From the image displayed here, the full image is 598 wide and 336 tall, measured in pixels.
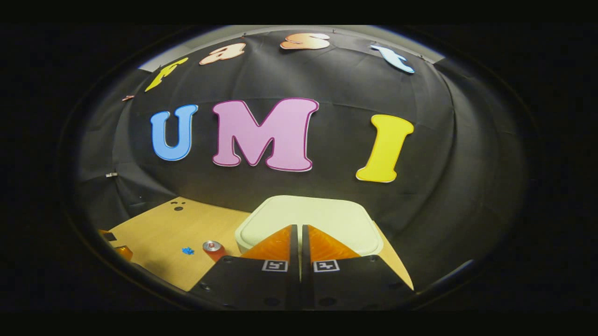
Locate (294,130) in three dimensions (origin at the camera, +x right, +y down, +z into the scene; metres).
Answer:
(-0.014, -0.148, 0.451)

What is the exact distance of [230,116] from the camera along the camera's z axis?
0.436m

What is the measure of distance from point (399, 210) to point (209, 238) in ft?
2.865

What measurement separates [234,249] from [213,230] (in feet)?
0.564

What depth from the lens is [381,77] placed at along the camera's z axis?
346mm

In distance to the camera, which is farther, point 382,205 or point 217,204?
point 217,204

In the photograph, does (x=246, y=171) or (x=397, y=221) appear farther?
(x=397, y=221)

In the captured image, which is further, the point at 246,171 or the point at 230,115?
the point at 246,171

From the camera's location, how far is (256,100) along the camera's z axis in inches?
16.41

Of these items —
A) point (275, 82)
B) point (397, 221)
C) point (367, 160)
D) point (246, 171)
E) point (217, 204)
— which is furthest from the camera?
point (217, 204)

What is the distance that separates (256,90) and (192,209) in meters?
0.779

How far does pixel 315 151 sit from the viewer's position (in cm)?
47.9

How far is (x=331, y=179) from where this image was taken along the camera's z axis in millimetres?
521

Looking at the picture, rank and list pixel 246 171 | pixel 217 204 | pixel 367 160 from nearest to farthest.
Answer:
pixel 367 160 → pixel 246 171 → pixel 217 204

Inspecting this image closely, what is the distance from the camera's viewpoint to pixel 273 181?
21.57 inches

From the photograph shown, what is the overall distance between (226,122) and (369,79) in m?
0.518

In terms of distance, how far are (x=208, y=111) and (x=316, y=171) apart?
1.583 ft

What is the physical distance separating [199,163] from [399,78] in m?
0.887

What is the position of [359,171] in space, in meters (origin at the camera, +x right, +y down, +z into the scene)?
(0.216, 0.000, 0.497)

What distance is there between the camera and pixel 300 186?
21.59 inches

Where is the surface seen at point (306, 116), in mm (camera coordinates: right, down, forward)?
(24, -197, 429)

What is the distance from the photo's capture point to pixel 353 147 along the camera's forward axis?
0.462 m

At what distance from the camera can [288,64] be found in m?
0.363
